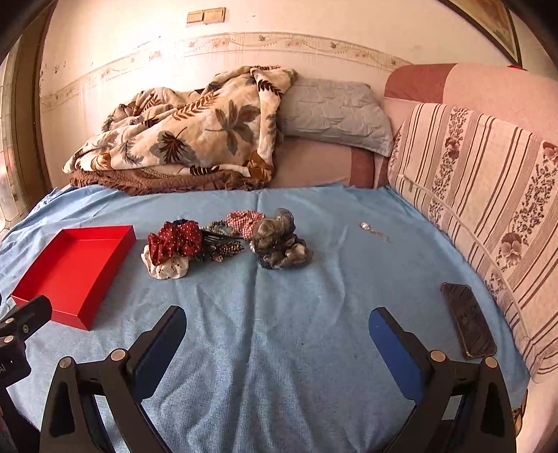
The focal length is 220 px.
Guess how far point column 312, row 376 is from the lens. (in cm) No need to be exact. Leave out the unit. 20
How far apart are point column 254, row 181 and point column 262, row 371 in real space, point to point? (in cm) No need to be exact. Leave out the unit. 53
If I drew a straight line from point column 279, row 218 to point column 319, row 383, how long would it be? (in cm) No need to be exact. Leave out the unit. 25
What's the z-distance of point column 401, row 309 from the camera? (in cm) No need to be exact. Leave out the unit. 28
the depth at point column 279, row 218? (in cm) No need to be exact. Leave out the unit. 36
